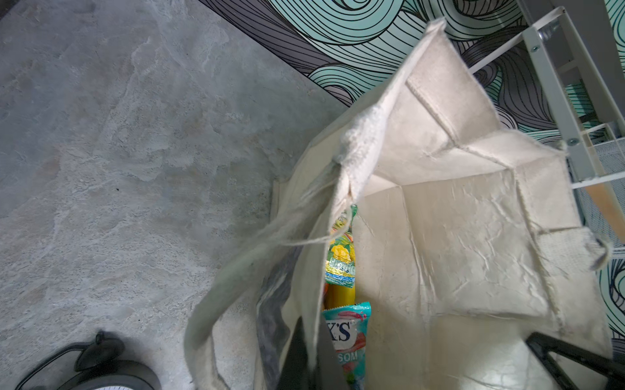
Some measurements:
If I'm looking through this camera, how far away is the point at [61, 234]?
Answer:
23.7 cm
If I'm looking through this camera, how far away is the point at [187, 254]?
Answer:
29.7 cm
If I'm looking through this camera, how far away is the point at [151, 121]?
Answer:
31.5 cm
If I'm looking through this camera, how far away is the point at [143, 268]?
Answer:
26.8 cm
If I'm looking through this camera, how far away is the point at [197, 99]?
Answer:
36.1 cm
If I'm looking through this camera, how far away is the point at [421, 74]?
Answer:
12.5 cm
